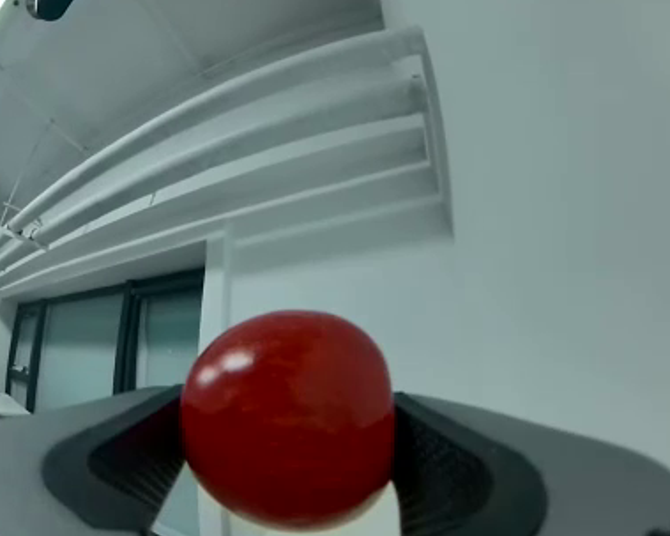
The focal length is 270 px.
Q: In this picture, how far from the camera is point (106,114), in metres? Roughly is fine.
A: The depth of point (106,114) is 1.68m.
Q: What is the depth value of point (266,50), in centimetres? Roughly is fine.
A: The estimated depth of point (266,50) from the camera is 158cm.
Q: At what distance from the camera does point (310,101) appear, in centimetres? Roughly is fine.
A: Relative to the camera, point (310,101) sits at a depth of 99cm.
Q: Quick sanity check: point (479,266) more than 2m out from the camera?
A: nope
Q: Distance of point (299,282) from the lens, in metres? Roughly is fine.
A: Seen from the camera, point (299,282) lies at a depth of 1.04m.
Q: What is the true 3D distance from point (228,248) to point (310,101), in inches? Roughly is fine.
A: Taking depth into account, point (228,248) and point (310,101) are 29in apart.
